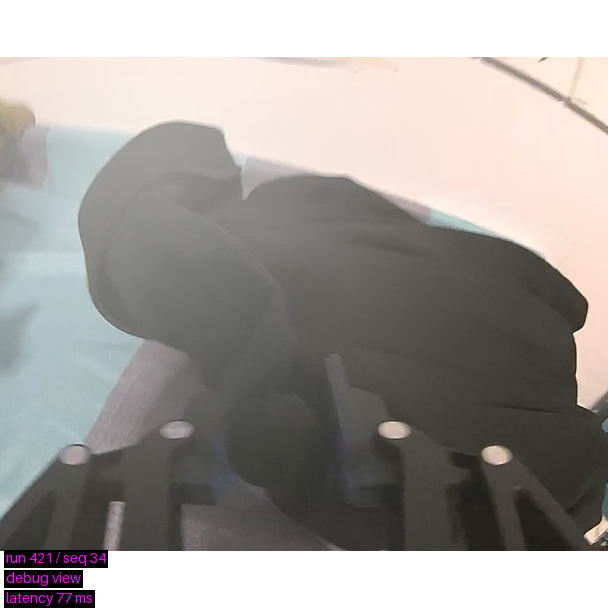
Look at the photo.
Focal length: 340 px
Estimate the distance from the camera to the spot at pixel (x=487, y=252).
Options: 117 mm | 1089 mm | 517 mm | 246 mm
246 mm
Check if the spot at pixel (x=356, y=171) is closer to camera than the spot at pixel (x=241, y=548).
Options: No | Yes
No
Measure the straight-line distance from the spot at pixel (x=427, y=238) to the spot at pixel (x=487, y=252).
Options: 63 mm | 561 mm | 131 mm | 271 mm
63 mm
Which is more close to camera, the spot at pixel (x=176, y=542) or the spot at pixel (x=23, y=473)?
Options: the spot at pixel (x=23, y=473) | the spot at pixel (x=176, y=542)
the spot at pixel (x=176, y=542)
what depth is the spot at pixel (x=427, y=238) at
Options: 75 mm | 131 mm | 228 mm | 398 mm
228 mm
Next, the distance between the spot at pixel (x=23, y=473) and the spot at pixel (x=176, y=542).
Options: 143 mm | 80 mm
143 mm
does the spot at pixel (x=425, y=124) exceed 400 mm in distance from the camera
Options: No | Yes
No
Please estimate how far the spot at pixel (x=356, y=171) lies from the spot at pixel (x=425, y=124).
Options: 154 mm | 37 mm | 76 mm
76 mm
